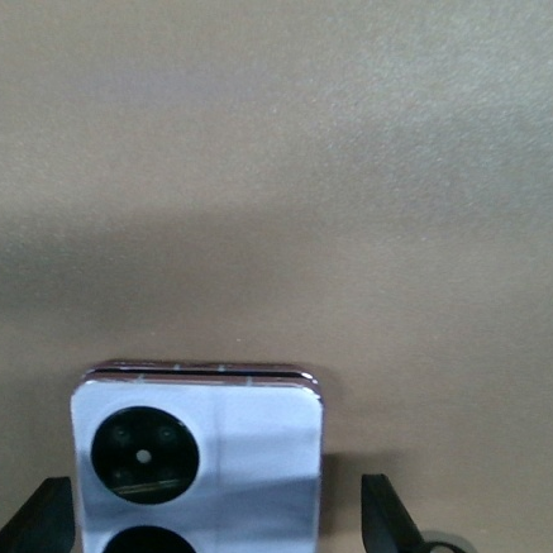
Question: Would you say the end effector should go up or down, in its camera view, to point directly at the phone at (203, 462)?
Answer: Up in the wrist-cam view.

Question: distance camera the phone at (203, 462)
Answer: It's roughly 5 inches from the lens.

